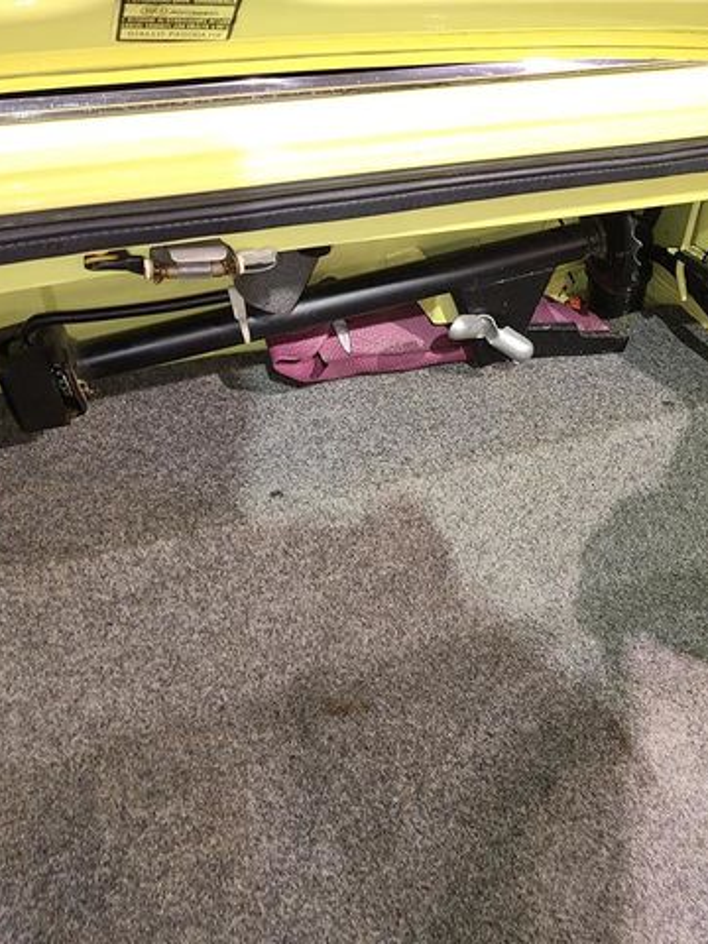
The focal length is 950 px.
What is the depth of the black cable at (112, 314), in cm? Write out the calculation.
Opposite edges: (21, 325), (228, 297)
Physical span ≈ 19.0 cm
Span in the image = √((228 - 21)² + (325 - 297)²) = 209 px
Distance = focal length · physical span / span in the image = 950 · 19.0 / 209 = 86.4 cm
